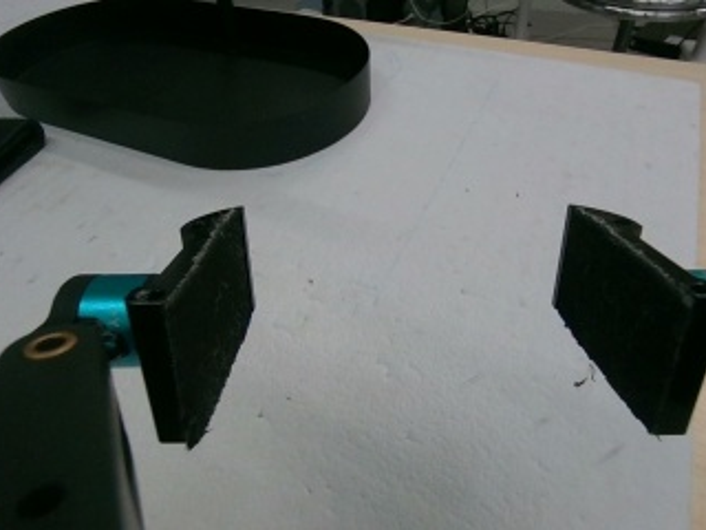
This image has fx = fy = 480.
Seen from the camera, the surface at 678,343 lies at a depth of 0.07 metres.
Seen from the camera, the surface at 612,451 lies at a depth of 0.15 metres.
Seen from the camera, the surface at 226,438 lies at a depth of 0.17 metres.
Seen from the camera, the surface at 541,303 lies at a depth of 0.20 metres.
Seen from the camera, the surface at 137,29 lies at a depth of 0.43 metres.
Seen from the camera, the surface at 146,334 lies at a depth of 0.07 metres.
